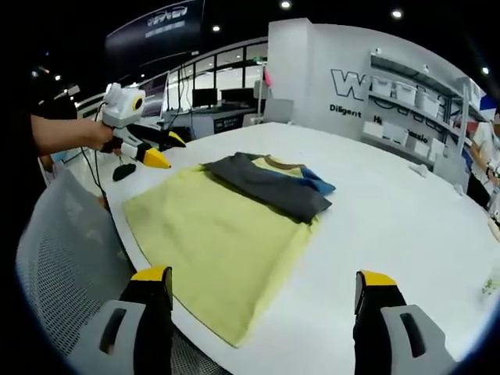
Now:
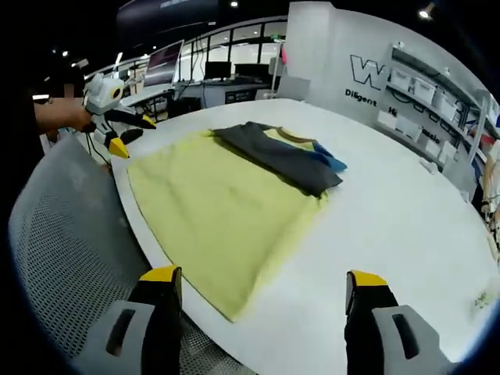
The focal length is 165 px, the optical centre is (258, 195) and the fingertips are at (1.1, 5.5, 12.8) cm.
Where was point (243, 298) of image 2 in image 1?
[244, 326]
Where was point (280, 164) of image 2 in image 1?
[270, 194]
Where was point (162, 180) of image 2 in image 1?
[157, 216]
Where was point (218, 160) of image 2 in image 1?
[209, 195]
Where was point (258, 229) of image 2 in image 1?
[252, 260]
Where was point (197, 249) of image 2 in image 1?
[196, 282]
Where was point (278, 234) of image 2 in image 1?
[272, 262]
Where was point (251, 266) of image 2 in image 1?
[248, 294]
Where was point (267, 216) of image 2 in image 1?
[260, 246]
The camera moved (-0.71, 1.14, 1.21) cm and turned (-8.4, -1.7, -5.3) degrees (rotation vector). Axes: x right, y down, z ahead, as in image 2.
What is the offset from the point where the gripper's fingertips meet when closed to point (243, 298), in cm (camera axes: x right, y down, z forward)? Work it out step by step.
Same point in image 1: (244, 326)
Lens distortion: too large to triangulate
Estimated depth ≈ 13.8 cm
Right of the camera ≈ -1.5 cm
Down from the camera ≈ 10.0 cm
Offset = (right, down, depth) - fingertips = (-1.5, 10.0, 13.8) - (1.1, 5.5, 12.8) = (-2.6, 4.5, 1.0) cm
Between the fingers? no
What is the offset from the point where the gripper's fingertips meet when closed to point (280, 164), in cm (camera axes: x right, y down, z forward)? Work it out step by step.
Same point in image 1: (270, 194)
Lens distortion: small
Without the rotation = (270, 194) rotated by (8.4, 1.7, 5.3) degrees = (276, 171)
Shift in y = 171 - 164 = 7 px, too small to triangulate
Estimated depth ≈ 31.0 cm
Right of the camera = (x - centre x) · depth / focal length = (280 - 258) · 31.0 / 165 = 4.1 cm
Down from the camera = (y - centre y) · depth / focal length = (164 - 195) · 31.0 / 165 = -5.8 cm
Offset = (right, down, depth) - fingertips = (4.1, -5.8, 31.0) - (1.1, 5.5, 12.8) = (3.0, -11.3, 18.2) cm
Between the fingers? no
